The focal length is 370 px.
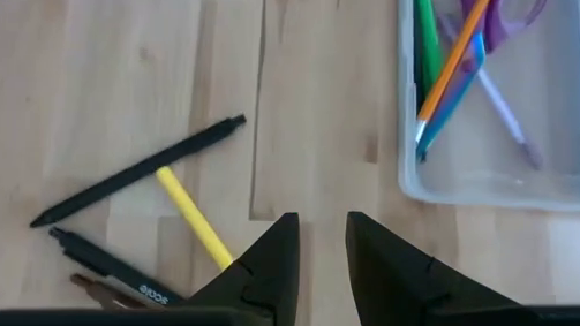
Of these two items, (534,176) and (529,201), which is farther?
(534,176)

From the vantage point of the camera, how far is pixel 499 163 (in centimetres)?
26.4

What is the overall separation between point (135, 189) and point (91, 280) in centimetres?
5.9

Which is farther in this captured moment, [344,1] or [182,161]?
[344,1]

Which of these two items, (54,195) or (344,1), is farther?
(344,1)

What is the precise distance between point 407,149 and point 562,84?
0.137m

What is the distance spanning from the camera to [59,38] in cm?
25.0

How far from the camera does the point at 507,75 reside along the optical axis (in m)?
0.278

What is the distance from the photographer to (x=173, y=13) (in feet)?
0.865

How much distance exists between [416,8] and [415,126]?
0.319 feet

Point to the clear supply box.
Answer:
[551,113]

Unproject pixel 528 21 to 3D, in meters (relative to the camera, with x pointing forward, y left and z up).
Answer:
(0.274, -0.176, 0.105)

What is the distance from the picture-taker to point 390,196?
258 millimetres

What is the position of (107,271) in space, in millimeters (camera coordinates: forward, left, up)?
(223, 109, -65)

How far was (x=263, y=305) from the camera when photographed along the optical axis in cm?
5.8

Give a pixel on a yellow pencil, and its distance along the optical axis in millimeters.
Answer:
(194, 222), 232 millimeters

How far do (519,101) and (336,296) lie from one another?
197 millimetres

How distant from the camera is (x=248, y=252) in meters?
0.079

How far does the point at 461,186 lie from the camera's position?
0.842 ft
